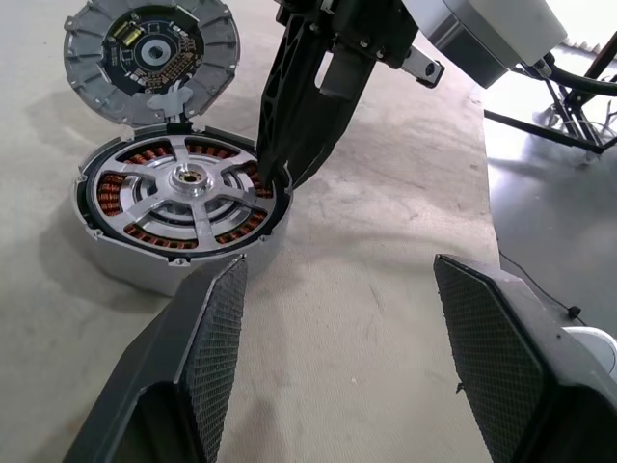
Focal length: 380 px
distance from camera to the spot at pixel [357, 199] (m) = 0.24
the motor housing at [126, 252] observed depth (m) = 0.15
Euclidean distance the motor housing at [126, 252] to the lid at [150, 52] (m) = 0.09
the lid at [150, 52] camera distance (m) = 0.17
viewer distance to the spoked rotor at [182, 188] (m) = 0.17
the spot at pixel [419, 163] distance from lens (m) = 0.28
